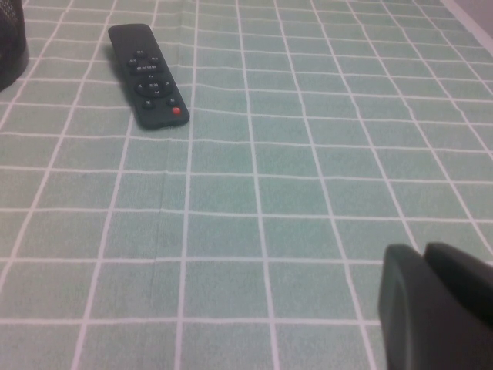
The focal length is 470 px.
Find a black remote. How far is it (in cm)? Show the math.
Pixel: (148, 75)
Edges: (126, 83), (168, 68)
Apparent size = sqrt((168 - 126)**2 + (83 - 68)**2) = 45 px
Physical size ~ 4.2 cm
Distance from the camera = focal length * physical size / apparent size = 470 * 4.2 / 45 = 43.9 cm
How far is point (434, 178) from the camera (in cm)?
37.0
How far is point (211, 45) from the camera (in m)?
0.506
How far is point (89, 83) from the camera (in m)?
0.431
